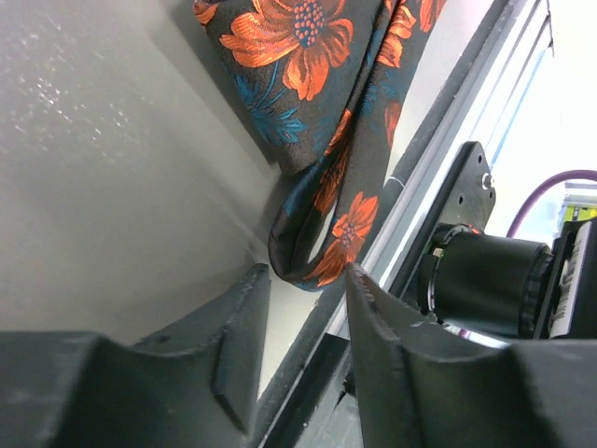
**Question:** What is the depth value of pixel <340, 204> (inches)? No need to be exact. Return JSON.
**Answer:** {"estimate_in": 6}

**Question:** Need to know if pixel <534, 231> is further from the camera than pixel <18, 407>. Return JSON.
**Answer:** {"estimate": true}

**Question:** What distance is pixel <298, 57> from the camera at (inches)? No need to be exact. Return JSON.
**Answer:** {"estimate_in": 4}

